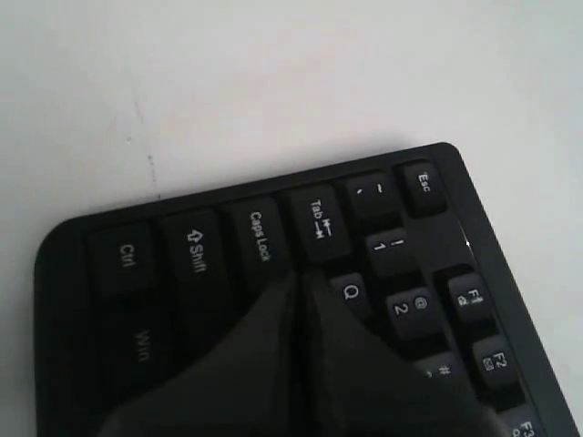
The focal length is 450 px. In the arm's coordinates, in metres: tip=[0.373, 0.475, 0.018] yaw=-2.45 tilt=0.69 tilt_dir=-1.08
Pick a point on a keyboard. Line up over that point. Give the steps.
Keyboard: pixel (142, 286)
Where the gripper would land: (281, 329)
Gap right in the picture ≈ -0.041 m
Gap up in the picture ≈ 0.010 m
Picture right, in the arm's axes = (cos(yaw), sin(yaw)) = (cos(-2.45), sin(-2.45)) = (-0.770, -0.638)
Picture up, in the arm's axes = (-sin(yaw), cos(yaw)) = (0.638, -0.770)
Move = gap right * picture right + gap up * picture up = -0.041 * (-0.770, -0.638) + 0.010 * (0.638, -0.770) = (0.038, 0.018) m
Target = tip + move = (0.373, 0.475) + (0.038, 0.018) = (0.411, 0.493) m
Distance to move = sqrt(0.038^2 + 0.018^2) = 0.042 m
Lined up to begin with (within 0.02 m)? 0.042 >= 0.02, so no
